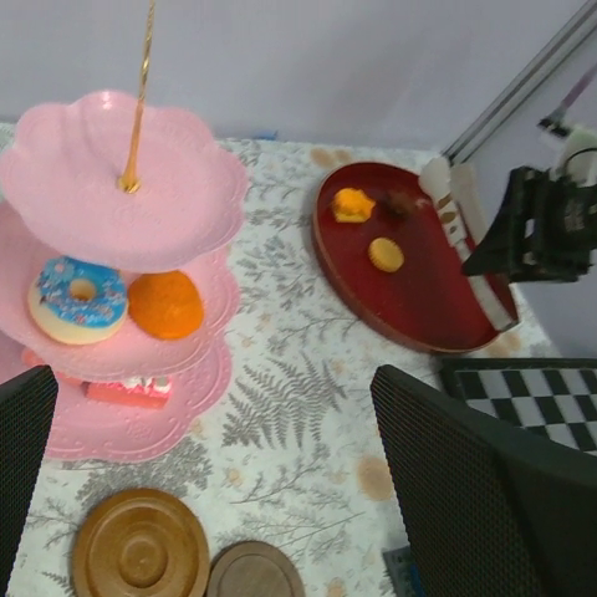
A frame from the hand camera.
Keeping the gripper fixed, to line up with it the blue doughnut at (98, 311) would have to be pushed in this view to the right.
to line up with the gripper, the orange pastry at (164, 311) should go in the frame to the right.
